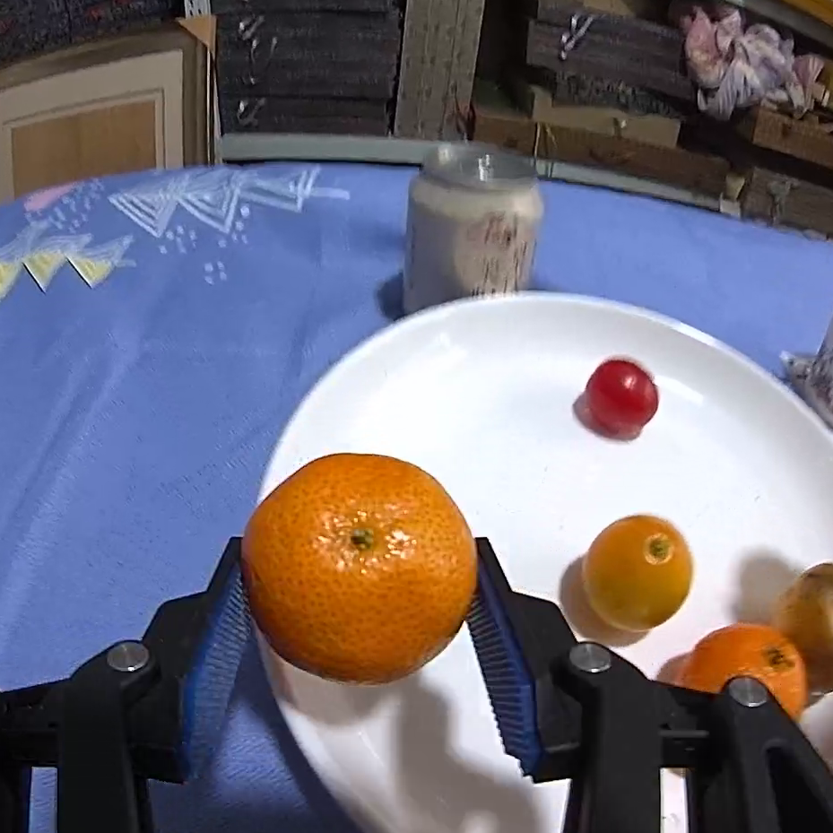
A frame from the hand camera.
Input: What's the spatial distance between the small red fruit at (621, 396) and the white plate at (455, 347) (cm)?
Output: My estimate is 7 centimetres.
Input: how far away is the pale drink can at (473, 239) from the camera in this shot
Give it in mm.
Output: The depth is 230 millimetres.
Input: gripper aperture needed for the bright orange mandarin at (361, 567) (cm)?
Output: Roughly 4 centimetres.
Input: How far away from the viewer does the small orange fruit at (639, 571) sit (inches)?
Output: About 6 inches.
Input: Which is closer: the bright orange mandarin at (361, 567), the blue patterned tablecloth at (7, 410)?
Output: The closer one is the bright orange mandarin.
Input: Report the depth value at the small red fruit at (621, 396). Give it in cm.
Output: Estimated at 21 centimetres.
